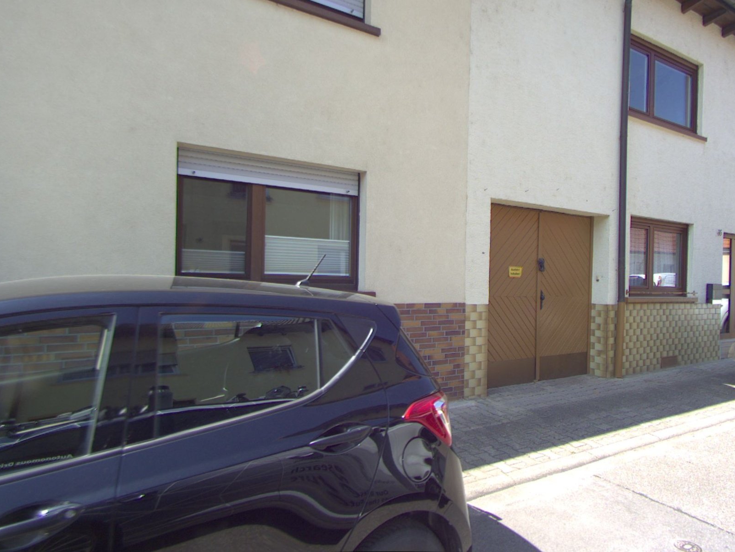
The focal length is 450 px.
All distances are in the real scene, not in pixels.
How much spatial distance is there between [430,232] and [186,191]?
4.60m

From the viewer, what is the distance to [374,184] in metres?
4.99

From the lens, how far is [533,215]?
6.56 m

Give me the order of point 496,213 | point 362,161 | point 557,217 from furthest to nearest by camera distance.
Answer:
point 557,217 > point 496,213 > point 362,161

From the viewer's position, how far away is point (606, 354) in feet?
22.8

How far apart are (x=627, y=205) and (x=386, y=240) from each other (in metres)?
4.63

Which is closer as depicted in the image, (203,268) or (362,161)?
(203,268)

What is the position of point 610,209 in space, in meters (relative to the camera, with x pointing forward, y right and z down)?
(6.97, 3.84, -1.01)

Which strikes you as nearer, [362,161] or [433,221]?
[362,161]

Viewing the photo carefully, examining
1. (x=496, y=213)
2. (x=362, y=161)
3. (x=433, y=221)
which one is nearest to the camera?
(x=362, y=161)

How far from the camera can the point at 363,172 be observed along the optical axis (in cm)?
492

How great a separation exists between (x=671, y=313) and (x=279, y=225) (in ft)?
24.0

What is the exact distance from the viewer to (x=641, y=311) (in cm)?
745

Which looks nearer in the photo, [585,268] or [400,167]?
[400,167]

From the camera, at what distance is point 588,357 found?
7138mm

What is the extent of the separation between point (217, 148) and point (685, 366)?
8167mm

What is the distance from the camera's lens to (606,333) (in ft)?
22.9

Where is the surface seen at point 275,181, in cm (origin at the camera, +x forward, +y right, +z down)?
(463, -93, -92)

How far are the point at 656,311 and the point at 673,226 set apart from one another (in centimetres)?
165

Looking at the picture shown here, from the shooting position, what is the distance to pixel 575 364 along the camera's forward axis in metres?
7.18

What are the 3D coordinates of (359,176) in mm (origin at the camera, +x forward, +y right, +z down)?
(4988, -83, -1048)

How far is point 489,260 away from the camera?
6188 mm

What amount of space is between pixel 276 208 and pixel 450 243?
4142 mm
